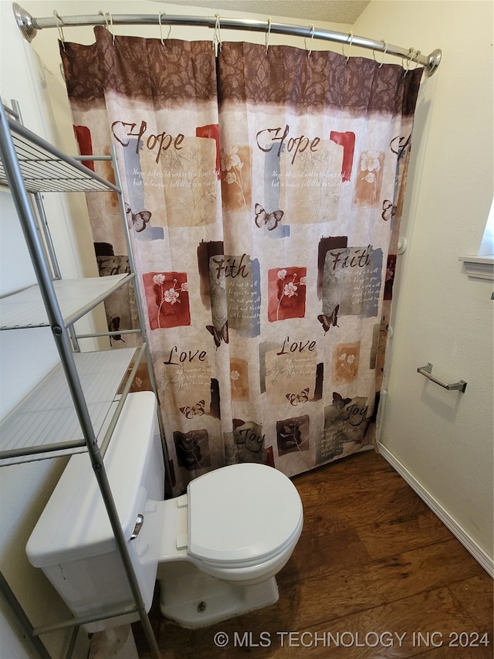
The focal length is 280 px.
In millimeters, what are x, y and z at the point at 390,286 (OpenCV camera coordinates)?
(724, -219, 1438)

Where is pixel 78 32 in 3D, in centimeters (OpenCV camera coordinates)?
(-67, -118, 113)

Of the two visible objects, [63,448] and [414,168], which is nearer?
[63,448]

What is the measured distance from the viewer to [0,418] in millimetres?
685

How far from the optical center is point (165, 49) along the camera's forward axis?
0.95 metres

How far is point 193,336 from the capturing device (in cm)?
126

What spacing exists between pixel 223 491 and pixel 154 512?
10.0 inches

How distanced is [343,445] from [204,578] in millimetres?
958

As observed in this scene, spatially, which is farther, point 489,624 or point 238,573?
point 489,624

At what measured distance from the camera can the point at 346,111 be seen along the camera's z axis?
1.15 meters

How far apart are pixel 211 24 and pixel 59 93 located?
0.65m

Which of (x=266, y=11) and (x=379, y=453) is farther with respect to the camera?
(x=379, y=453)

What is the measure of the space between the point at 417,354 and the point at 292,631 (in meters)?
1.23

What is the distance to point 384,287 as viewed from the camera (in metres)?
1.42

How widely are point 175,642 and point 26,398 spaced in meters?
1.01

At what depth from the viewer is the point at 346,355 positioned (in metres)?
1.50

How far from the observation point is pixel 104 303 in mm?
1184

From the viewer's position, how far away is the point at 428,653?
3.11ft

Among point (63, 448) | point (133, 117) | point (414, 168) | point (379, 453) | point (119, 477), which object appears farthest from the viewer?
point (379, 453)

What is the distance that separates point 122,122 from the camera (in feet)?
3.22

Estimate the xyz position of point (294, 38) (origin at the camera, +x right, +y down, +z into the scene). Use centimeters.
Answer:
(23, -143, 140)

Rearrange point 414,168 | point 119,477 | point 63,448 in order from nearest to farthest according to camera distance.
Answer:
point 63,448 → point 119,477 → point 414,168

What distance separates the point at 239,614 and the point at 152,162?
170cm
